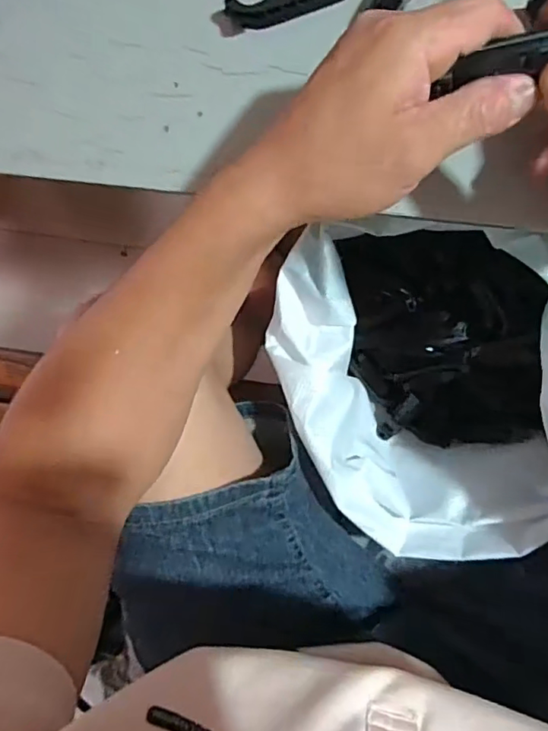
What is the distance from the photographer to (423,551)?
470 mm

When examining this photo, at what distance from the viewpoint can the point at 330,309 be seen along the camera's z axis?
0.427m

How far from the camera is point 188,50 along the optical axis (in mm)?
318

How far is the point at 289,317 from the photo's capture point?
442 millimetres

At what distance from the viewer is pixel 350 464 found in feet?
1.543

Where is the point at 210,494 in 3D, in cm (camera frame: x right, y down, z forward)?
(-4.3, 9.2, 40.5)

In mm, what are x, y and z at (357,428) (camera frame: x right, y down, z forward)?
(81, 59, 506)

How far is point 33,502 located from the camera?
1.023 feet

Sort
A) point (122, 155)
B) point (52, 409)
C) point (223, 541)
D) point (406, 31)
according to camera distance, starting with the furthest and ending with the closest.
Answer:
point (223, 541) → point (122, 155) → point (52, 409) → point (406, 31)

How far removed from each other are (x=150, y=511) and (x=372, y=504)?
192mm

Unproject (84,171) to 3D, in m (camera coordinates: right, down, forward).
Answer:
(-0.120, -0.125, 0.348)

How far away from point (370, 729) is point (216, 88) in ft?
1.164

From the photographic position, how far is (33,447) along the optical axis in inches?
12.07

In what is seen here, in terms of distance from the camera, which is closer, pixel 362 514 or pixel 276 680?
pixel 276 680

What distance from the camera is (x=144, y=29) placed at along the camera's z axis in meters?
0.324

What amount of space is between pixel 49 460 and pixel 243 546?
0.179 meters

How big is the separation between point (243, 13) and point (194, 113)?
0.063m

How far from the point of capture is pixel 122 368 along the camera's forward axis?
0.287m

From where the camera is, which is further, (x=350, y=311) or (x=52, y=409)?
(x=350, y=311)

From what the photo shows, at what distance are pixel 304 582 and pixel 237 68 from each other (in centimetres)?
39.2

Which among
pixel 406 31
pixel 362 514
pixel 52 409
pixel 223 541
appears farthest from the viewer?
pixel 362 514

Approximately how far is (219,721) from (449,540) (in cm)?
28.3

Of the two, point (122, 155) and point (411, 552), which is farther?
point (411, 552)
